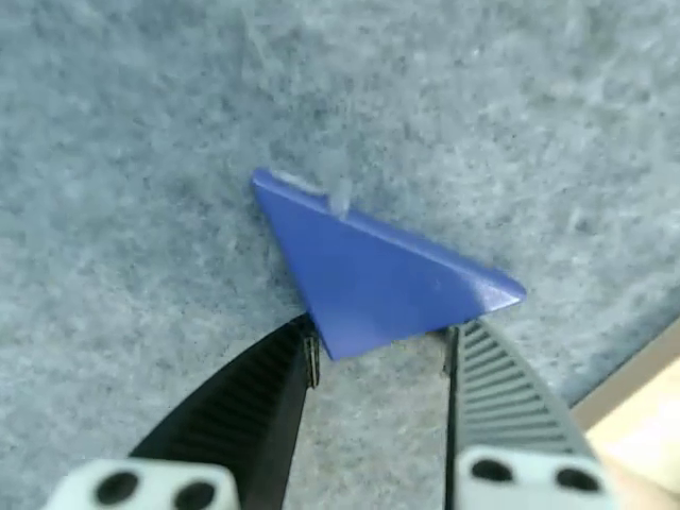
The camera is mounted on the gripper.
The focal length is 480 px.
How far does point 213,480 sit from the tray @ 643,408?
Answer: 10.8 cm
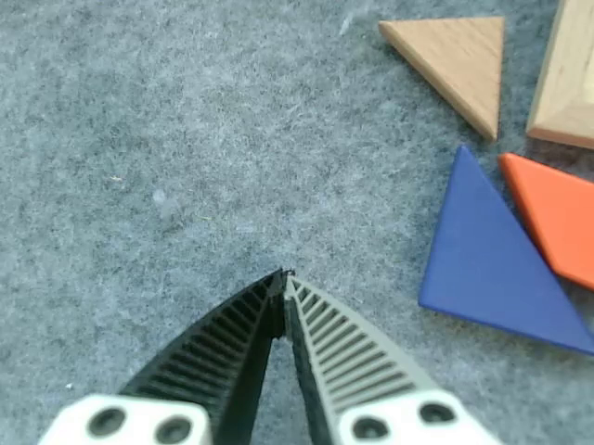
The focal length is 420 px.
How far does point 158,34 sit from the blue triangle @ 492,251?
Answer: 13.4 cm
